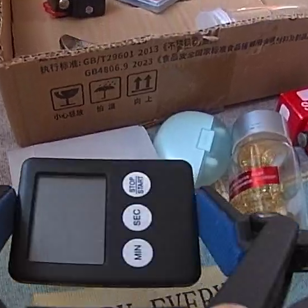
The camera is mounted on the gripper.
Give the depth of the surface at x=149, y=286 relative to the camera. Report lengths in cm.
13.6
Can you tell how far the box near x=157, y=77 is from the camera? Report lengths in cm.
26.3
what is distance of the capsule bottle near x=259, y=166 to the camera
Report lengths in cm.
23.2
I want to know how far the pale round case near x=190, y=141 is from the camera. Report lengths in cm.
26.7
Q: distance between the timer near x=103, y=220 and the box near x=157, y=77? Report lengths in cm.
14.0
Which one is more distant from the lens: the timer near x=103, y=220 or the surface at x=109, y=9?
surface at x=109, y=9
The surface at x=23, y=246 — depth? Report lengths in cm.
13.6
